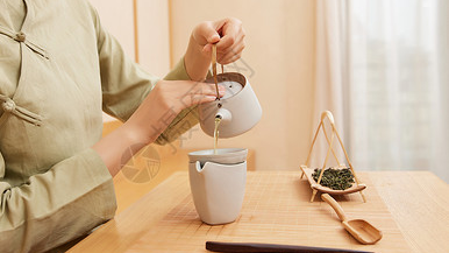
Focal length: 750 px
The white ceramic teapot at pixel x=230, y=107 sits ninety-eight centimetres from the camera.
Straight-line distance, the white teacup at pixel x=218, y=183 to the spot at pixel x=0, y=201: twenty-six centimetres.
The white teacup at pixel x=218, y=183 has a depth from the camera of ninety-two centimetres.
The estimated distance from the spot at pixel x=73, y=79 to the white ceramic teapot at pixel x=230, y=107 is twenty-two centimetres.
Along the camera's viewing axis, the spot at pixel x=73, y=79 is one hundred two centimetres out.
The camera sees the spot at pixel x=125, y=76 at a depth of one hundred eighteen centimetres.
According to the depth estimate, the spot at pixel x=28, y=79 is ninety-five centimetres from the camera.
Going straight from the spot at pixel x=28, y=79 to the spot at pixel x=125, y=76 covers twenty-six centimetres.
